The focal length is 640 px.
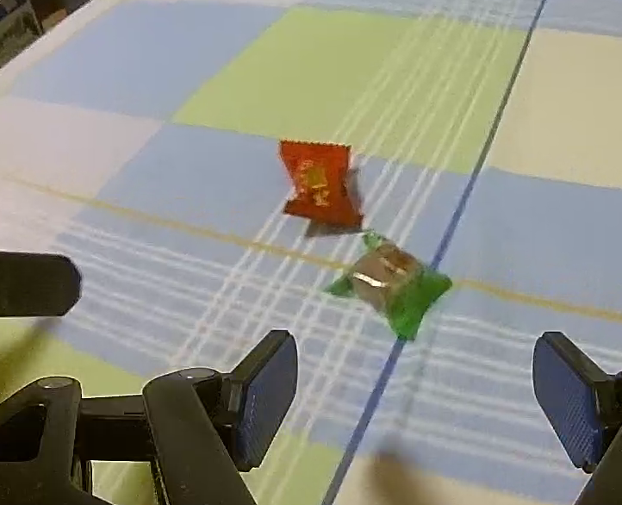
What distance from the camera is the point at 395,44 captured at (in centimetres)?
38.2

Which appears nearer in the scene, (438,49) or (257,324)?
(257,324)

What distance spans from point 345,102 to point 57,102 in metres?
0.20

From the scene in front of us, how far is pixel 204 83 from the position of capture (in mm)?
386

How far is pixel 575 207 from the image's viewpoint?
10.07 inches

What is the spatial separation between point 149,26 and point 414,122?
253mm

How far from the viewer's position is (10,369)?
24.9cm

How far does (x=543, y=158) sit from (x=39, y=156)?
11.12 inches

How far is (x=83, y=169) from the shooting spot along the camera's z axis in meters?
0.34

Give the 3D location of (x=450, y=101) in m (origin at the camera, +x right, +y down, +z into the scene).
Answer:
(0.073, -0.080, 0.330)

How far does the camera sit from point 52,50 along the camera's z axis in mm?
475

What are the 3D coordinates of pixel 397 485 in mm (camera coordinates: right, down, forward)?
(25, 72, 189)

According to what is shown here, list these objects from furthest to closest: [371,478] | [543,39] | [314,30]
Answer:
1. [314,30]
2. [543,39]
3. [371,478]

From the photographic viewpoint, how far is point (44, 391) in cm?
9.0

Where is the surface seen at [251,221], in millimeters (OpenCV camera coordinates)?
(-26, -14, 288)

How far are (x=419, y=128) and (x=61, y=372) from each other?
205mm

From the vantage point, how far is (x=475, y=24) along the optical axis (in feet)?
1.27

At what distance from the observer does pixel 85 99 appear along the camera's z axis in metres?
0.40

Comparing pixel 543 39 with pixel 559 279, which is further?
pixel 543 39

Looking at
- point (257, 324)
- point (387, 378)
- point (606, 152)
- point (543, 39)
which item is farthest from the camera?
point (543, 39)

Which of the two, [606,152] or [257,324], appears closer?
[257,324]

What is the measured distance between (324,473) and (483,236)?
4.65 inches

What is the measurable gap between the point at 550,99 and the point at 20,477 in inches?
12.30
